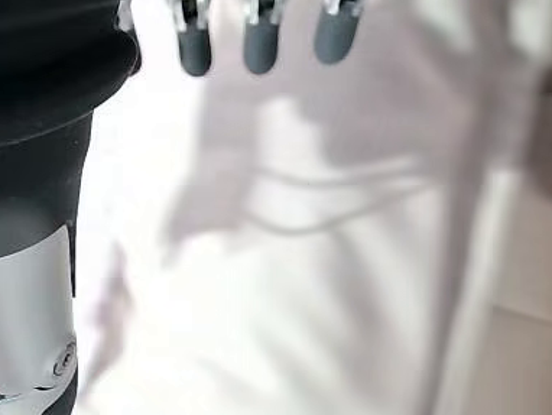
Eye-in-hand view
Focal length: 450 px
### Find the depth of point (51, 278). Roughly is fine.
about 6 centimetres

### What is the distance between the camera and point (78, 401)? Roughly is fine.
about 46 centimetres

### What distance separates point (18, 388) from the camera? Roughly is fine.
about 7 centimetres

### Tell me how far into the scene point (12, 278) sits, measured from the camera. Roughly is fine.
about 6 centimetres

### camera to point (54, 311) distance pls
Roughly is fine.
about 7 centimetres

